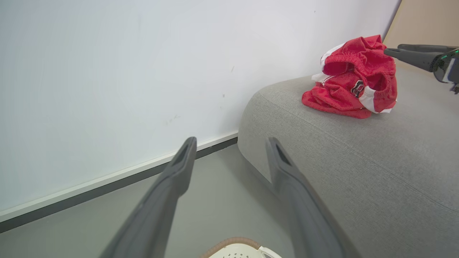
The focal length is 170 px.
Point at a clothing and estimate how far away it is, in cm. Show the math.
Pixel: (354, 79)
Edges: (344, 43), (351, 117)
Size in pixels = √((351 - 344)² + (117 - 43)²) = 74 px
Real size ≈ 16.1 cm
Distance = focal length · real size / size in pixels = 170 · 16.1 / 74 = 37.0 cm
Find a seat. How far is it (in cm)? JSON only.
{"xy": [359, 161], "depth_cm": 33.3}
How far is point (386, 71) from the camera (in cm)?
34.5
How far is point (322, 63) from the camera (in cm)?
40.8
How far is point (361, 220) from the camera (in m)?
0.332
